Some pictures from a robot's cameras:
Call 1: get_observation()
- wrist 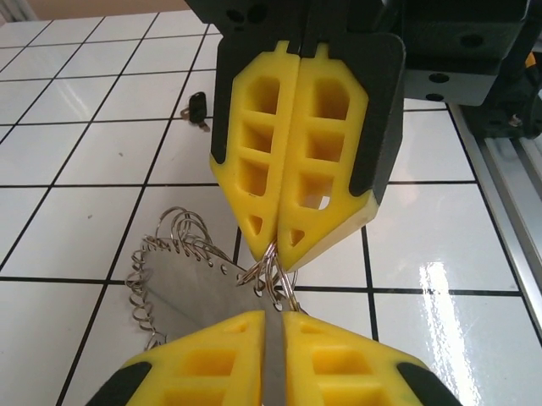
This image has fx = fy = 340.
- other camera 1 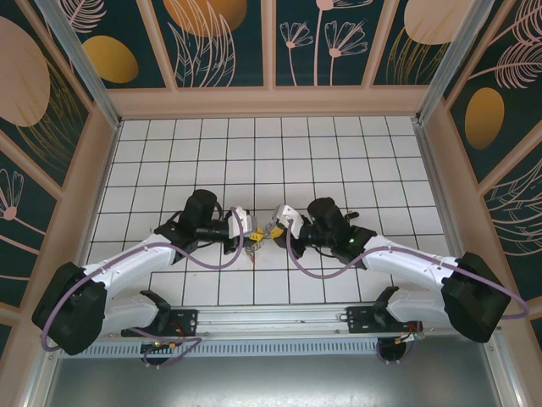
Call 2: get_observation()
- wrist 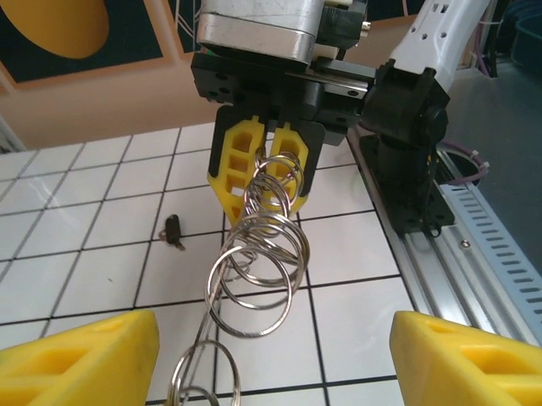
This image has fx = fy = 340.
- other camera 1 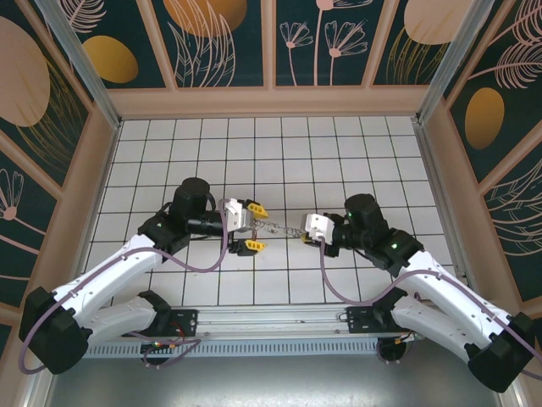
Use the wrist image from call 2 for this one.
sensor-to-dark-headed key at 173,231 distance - 0.443 metres
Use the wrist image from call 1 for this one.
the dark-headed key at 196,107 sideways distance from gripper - 0.085 metres left
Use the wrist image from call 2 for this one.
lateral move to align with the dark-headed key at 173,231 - 0.129 metres left
